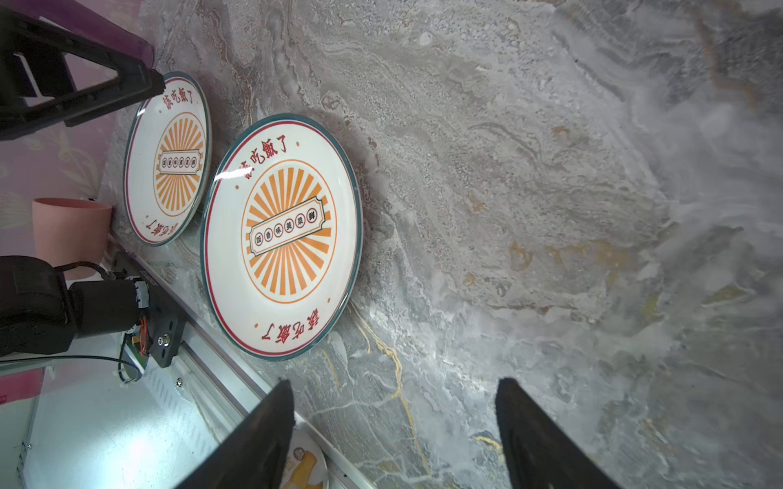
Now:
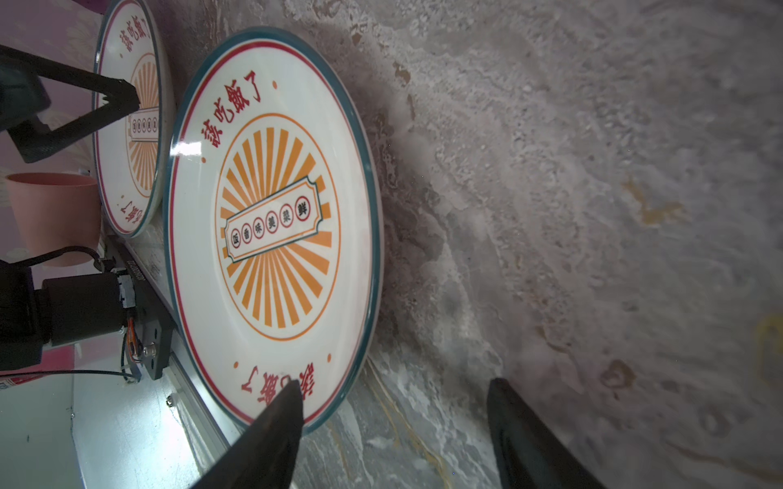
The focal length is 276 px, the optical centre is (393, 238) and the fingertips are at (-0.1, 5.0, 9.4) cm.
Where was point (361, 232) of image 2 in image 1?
[351, 226]
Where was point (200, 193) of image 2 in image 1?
[231, 210]
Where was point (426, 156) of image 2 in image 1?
[385, 184]
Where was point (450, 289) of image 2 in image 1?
[397, 252]
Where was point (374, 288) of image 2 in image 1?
[357, 258]
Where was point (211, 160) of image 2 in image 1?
[243, 187]
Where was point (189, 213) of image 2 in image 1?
[222, 223]
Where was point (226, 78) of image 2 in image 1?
[263, 137]
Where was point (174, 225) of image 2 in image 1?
[209, 231]
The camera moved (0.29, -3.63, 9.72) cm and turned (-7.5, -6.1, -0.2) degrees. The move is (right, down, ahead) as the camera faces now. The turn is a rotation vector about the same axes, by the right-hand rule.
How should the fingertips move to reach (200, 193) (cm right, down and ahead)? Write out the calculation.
In image 1: (231, 210)
Lens distortion: small
Corrected for the turn = (231, 210) rotated by (7.5, 6.1, 0.2) degrees = (266, 175)
Shift in x = 266 - 200 = 66 px
Pixels from centre = 266 - 393 = -127 px
Depth = (focal length * move right - pixels from centre * move ahead) / shift = (276 * 0.29 - (-127) * 9.72) / 66 = (80.04 - (-1234.44)) / 66 = 1314.48 / 66 = 19.9 cm
Right of the camera ≈ -14.0 cm
Down from the camera ≈ -3.0 cm
Offset = (right, down, depth) - fingertips = (-14.0, -3.0, 19.9) - (-0.1, 5.0, 9.4) = (-13.9, -8.0, 10.5) cm
Is that point where the fingertips would close? no
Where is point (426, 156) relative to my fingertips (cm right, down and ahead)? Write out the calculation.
In image 1: (385, 184)
Lens distortion: small, but non-square pixels can throw off triangulation
Depth ≈ 11.3 cm
Right of the camera ≈ 1.4 cm
Down from the camera ≈ -3.2 cm
Offset = (right, down, depth) - fingertips = (1.4, -3.2, 11.3) - (-0.1, 5.0, 9.4) = (1.5, -8.2, 1.9) cm
Is that point where the fingertips would close? no
